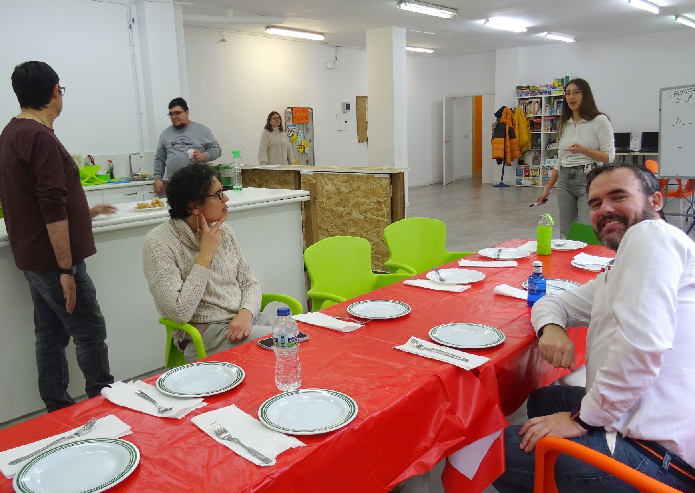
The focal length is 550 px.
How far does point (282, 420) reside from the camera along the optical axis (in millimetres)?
1299

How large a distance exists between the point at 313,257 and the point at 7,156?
4.79ft

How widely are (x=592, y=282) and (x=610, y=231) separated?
34cm

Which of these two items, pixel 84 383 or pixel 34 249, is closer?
pixel 34 249

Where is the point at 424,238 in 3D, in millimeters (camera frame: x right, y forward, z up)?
(492, 3561, 53)

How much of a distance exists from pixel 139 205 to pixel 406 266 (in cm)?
167

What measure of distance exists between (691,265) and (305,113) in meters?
8.81

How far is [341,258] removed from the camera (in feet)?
9.96

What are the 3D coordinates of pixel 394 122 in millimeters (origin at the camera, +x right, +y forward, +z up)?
(746, 8833, 1994)

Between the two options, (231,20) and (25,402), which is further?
(231,20)

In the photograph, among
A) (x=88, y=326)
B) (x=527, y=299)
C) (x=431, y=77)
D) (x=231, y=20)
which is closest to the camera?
(x=527, y=299)

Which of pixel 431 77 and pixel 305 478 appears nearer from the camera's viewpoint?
pixel 305 478

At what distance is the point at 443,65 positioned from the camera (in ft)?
44.0

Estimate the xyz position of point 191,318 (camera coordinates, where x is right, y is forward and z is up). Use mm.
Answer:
(-663, 2322, -304)

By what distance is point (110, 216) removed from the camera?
2.96 metres

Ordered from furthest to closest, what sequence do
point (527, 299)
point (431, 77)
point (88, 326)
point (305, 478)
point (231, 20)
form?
point (431, 77)
point (231, 20)
point (88, 326)
point (527, 299)
point (305, 478)

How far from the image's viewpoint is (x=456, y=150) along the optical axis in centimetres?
1416

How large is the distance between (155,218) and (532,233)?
5187 millimetres

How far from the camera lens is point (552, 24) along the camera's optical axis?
958 cm

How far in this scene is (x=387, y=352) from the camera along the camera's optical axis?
1.71 metres

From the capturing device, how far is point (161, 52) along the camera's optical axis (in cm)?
617

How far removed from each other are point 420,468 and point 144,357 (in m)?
2.25

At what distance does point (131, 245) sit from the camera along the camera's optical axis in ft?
10.2
